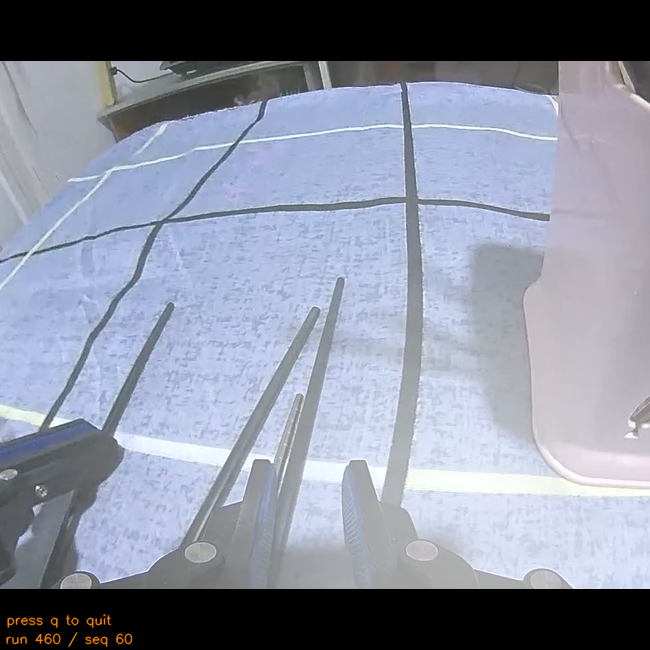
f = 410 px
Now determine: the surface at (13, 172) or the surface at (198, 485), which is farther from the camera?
the surface at (13, 172)
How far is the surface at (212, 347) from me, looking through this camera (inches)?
6.9 inches
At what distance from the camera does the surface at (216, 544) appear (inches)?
3.0 inches
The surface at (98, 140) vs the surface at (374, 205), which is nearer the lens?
the surface at (374, 205)
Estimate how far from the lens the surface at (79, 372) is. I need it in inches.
7.1 inches
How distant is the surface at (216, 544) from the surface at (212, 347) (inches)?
4.3 inches
